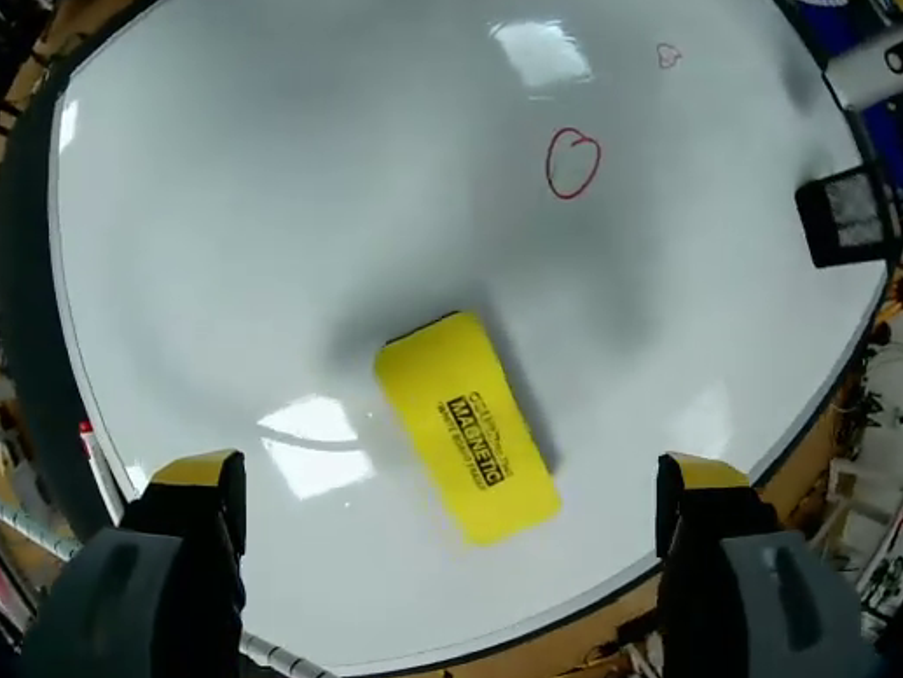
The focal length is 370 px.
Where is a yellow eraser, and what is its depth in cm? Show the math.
Pixel: (439, 374)
Edge pixels: (419, 453), (518, 408)
Size in pixels = √((518 − 419)² + (453 − 408)²) = 109 px
Actual size ≈ 4.7 cm
Distance from the camera = focal length × actual size / size in pixels = 370 × 4.7 / 109 = 16.0 cm
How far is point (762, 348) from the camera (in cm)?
19.6
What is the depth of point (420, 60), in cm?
18.1
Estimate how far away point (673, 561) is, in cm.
5.5
